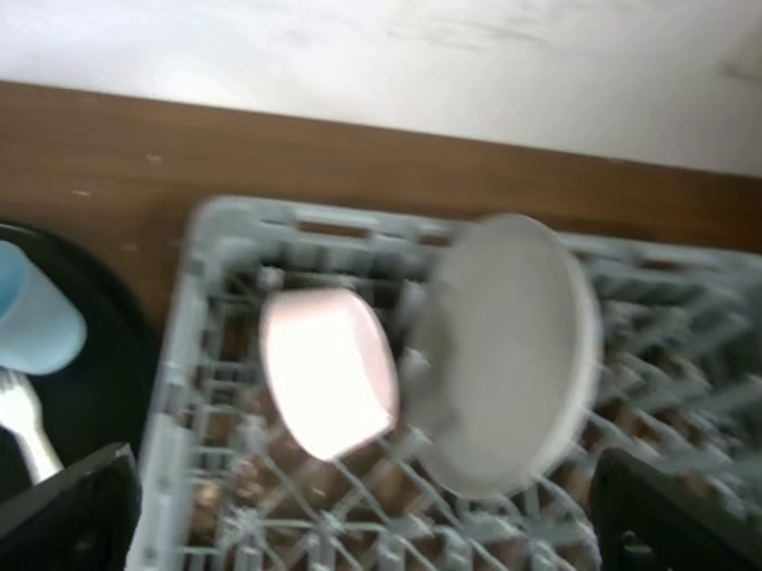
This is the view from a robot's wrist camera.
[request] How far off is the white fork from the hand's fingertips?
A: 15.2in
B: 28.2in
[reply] A
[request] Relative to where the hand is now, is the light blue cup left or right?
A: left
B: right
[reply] A
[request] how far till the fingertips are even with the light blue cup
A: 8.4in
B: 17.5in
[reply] A
